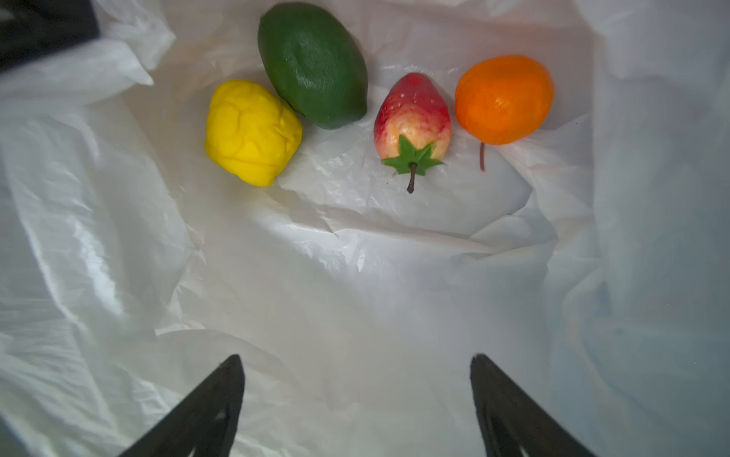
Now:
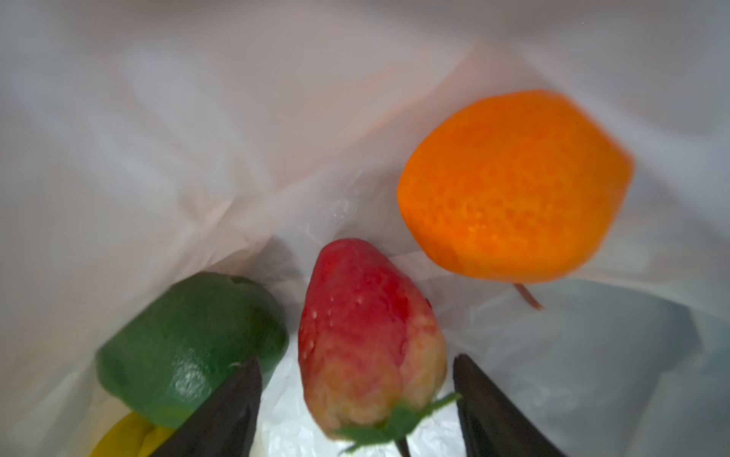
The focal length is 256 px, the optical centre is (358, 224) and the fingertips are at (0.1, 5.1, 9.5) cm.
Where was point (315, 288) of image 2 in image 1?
[404, 86]
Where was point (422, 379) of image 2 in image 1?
[441, 145]
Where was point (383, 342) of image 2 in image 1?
[437, 120]
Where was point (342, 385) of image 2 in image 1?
[415, 122]
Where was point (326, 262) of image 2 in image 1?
[415, 79]
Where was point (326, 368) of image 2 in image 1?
[408, 114]
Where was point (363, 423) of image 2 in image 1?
[413, 143]
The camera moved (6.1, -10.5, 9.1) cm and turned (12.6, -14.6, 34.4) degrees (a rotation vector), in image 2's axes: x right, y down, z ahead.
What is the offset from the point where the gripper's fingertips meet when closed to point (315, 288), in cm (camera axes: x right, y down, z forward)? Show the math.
In image 1: (404, 86)
Lens distortion: small
With the camera's turn undone = (404, 86) rotated by (-12.6, 14.6, -34.4) degrees = (396, 126)
Parallax in y = 126 − 288 = -162 px
Pixels from centre = 126 − 224 = -98 px
Depth = (focal length × move down − pixels from centre × move ahead) / parallax = (256 × (-10.5) − (-98) × 9.1) / (-162) = (-2688 − (-891.8)) / (-162) = -1796.2 / (-162) = 11.1 cm
Right of the camera ≈ -1.9 cm
Down from the camera ≈ 2.6 cm
From the fingertips = (right, down, depth) − fingertips = (-1.9, 2.6, 11.1) − (0.1, 5.1, 9.5) = (-2.0, -2.5, 1.6) cm
Between the fingers? no
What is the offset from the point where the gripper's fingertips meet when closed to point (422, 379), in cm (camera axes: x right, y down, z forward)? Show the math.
In image 1: (441, 145)
Lens distortion: small
With the camera's turn undone = (441, 145) rotated by (-12.6, 14.6, -34.4) degrees = (461, 143)
Parallax in y = 143 − 379 = -236 px
Pixels from centre = 143 − 224 = -81 px
Depth = (focal length × move down − pixels from centre × move ahead) / parallax = (256 × (-10.5) − (-81) × 9.1) / (-236) = (-2688 − (-737.1)) / (-236) = -1950.9 / (-236) = 8.3 cm
Right of the camera ≈ 2.1 cm
Down from the camera ≈ 4.6 cm
From the fingertips = (right, down, depth) − fingertips = (2.1, 4.6, 8.3) − (0.1, 5.1, 9.5) = (2.0, -0.5, -1.2) cm
Between the fingers? maybe
